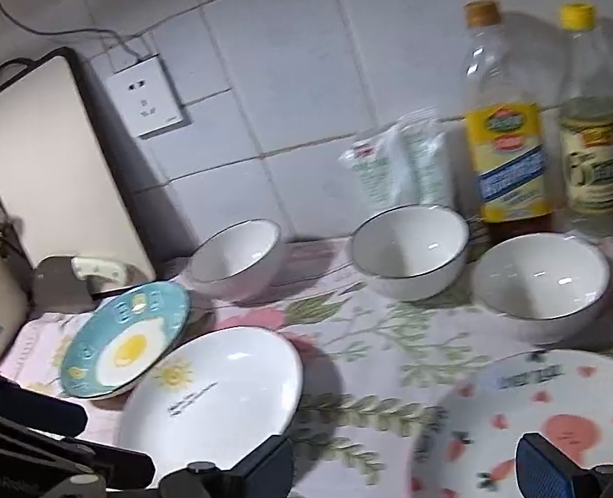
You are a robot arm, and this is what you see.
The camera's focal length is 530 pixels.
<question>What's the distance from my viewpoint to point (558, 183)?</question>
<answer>0.515m.</answer>
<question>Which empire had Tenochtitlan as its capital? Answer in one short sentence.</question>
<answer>Tenochtitlan was the capital of the Aztec Empire.</answer>
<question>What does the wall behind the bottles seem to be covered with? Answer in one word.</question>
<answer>Tile</answer>
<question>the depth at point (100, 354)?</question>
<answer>0.662m.</answer>
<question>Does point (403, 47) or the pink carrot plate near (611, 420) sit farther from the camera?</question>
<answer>Point (403, 47).</answer>
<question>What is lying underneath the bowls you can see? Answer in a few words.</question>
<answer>A floral tablecloth</answer>
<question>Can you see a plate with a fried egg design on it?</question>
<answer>Yes, the teal plate on the left has a fried egg design.</answer>
